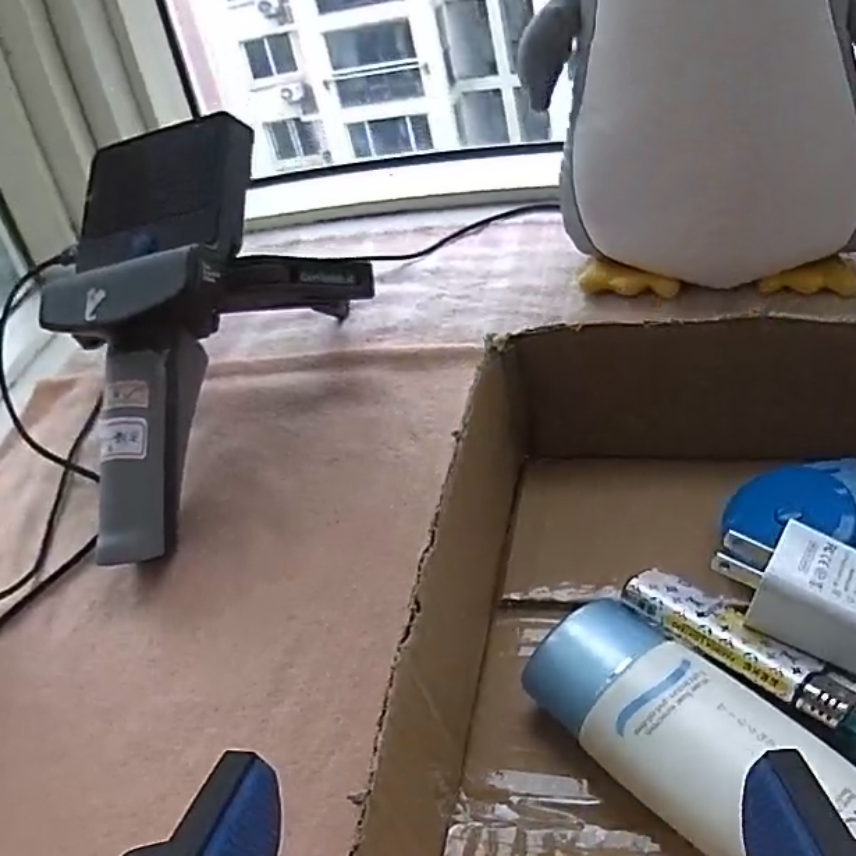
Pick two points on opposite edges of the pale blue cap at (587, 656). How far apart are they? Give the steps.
Actual size ≈ 4.1 cm
Edges: (541, 709), (630, 610)
Size in the image = sqrt((630 - 541)^2 + (709 - 610)^2) = 133 px
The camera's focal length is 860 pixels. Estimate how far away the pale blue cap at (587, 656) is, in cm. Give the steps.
Distance = focal length * actual size / size in the image = 860 * 4.1 / 133 = 26.5 cm
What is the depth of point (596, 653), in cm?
25.9
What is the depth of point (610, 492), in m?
0.342
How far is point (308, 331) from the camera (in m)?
0.481
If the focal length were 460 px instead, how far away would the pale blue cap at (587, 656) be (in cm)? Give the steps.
Distance = focal length * actual size / size in the image = 460 * 4.1 / 133 = 14.2 cm
